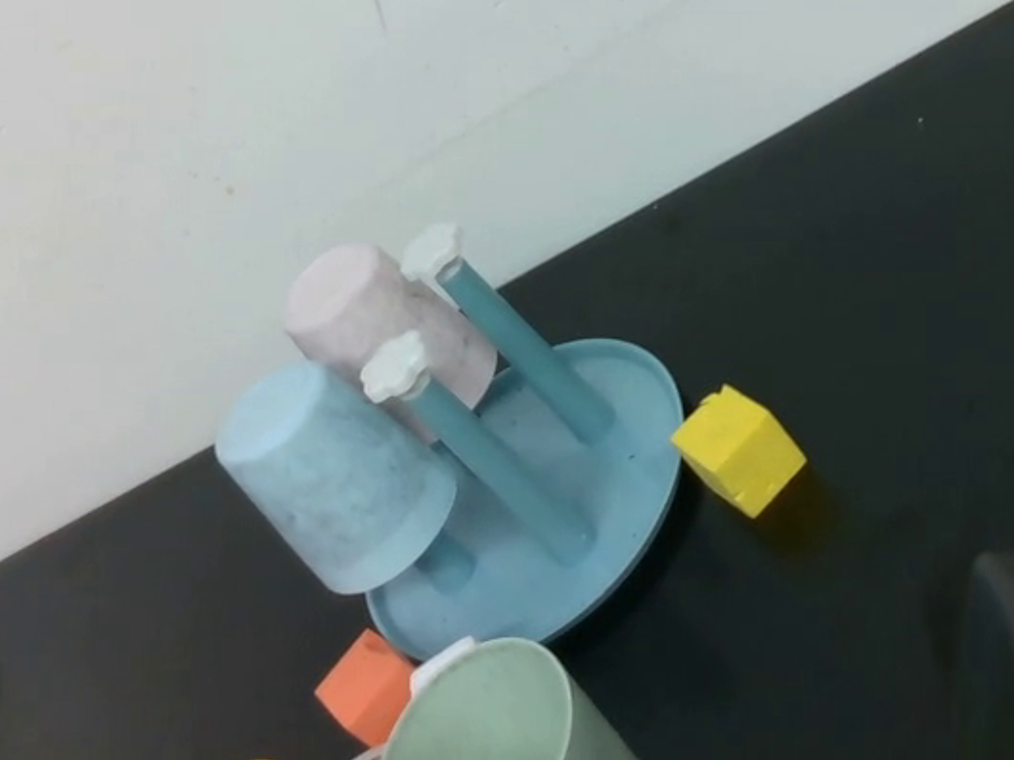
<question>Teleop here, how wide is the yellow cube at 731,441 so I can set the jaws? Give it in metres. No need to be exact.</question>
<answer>0.04</answer>
